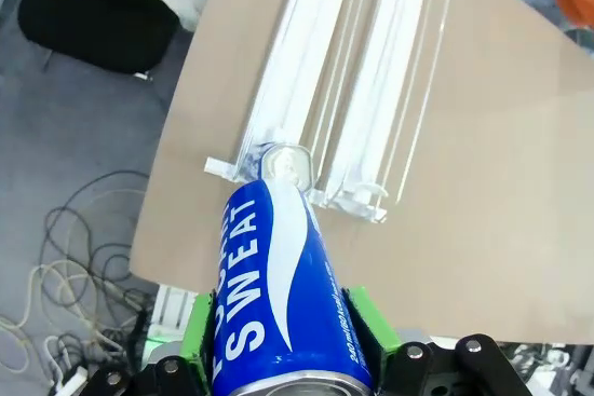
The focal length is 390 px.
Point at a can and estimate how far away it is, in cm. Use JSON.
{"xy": [291, 371], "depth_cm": 9.3}
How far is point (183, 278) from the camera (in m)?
0.48
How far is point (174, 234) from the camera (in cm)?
47.5
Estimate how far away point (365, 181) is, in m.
0.46
